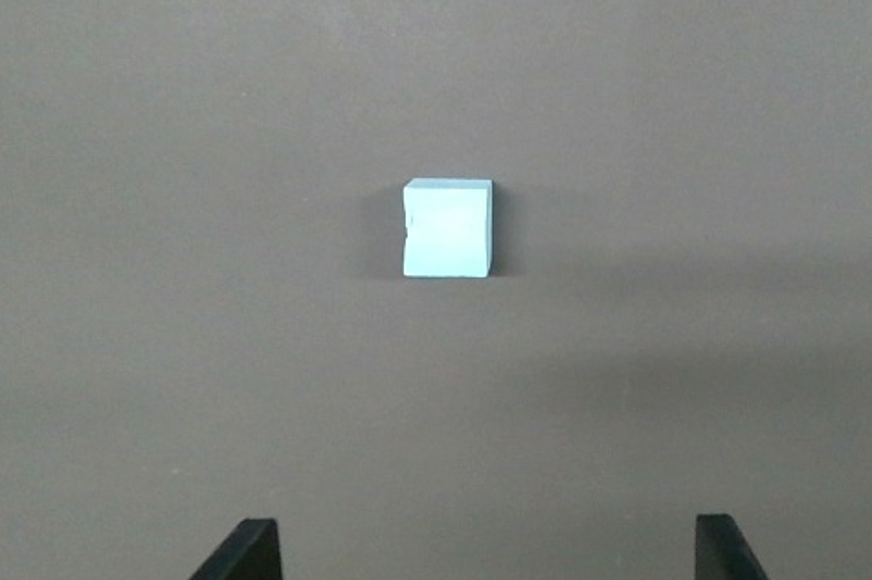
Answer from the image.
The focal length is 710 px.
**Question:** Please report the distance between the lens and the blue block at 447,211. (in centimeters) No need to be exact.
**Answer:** 48 centimeters

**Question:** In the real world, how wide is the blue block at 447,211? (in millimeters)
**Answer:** 57 millimeters

